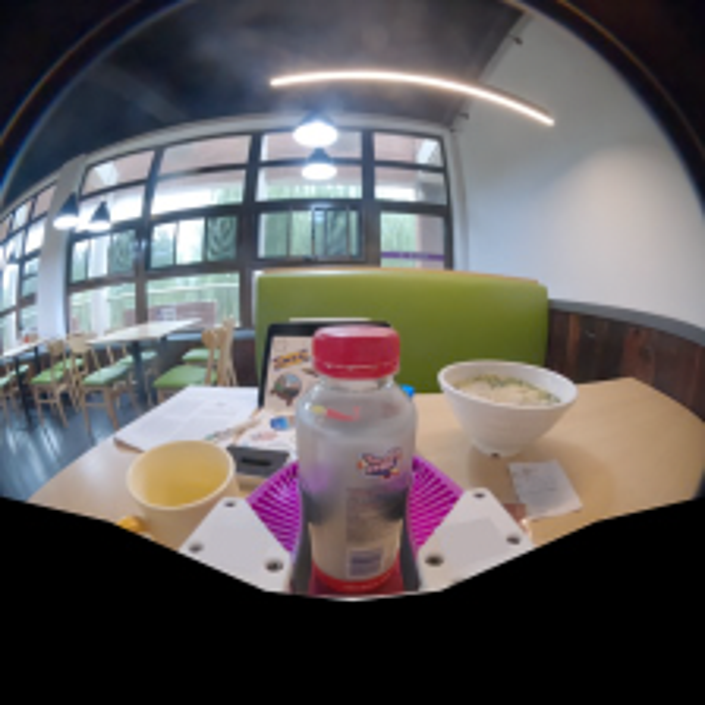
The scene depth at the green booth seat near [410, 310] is 3.4 feet.
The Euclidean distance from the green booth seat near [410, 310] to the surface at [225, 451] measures 3.1 feet.
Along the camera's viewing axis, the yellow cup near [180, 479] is 0.6 feet out.
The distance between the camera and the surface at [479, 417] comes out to 0.9 feet.
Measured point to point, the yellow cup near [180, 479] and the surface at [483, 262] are 8.8 feet apart.
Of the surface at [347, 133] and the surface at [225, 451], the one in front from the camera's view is the surface at [225, 451].
